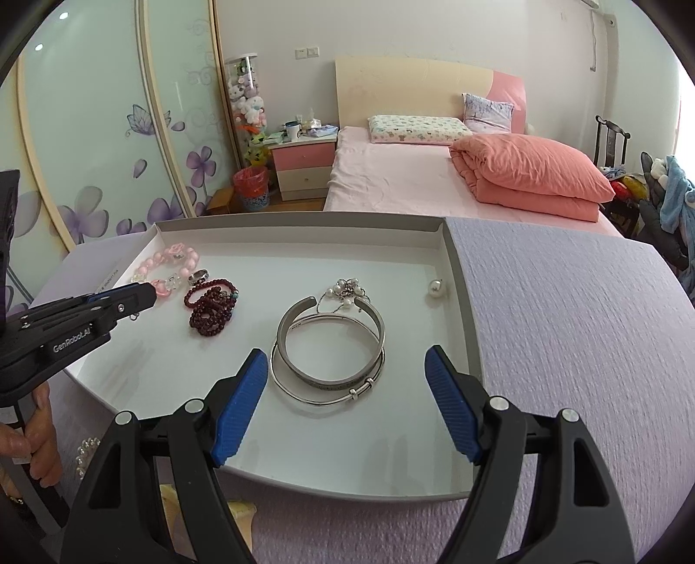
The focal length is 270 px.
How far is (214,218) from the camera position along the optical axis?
0.252m

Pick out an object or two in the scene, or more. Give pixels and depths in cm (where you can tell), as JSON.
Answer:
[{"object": "lilac cloth-covered table", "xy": [564, 325], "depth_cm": 16.4}, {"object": "tray", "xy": [461, 304], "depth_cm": 16.2}, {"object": "bangles", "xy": [330, 347]}, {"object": "pearl string", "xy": [84, 454]}]

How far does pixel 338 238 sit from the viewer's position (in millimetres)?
243

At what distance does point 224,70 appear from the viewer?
1394mm

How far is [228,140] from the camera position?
1773mm

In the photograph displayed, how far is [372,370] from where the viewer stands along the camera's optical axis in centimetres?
15.5

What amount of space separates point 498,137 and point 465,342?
115.8 centimetres

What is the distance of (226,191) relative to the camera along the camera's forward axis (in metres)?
1.678

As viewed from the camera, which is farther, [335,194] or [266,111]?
[266,111]

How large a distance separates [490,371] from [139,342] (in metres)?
0.275

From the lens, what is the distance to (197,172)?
1.441m

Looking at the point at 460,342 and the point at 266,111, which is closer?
the point at 460,342

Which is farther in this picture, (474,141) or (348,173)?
(348,173)

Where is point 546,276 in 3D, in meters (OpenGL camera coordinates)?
(0.191, 0.005, -0.205)

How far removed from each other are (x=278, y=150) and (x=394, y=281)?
1.769 metres

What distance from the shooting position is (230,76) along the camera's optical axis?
138.2cm

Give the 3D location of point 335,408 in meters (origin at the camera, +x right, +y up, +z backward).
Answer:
(-0.006, -0.072, -0.141)
